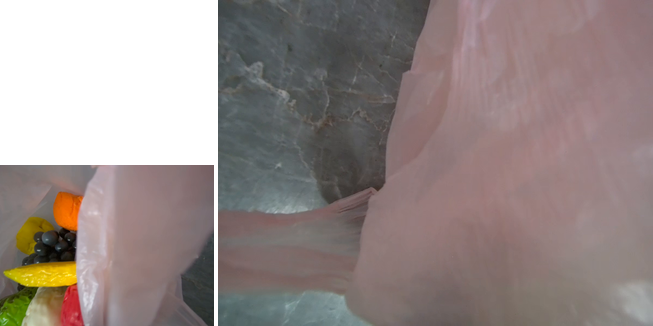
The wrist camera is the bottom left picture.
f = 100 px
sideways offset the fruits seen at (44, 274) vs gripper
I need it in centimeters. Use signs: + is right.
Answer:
-8.3
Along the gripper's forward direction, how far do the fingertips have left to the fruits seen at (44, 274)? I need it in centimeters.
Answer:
3.4
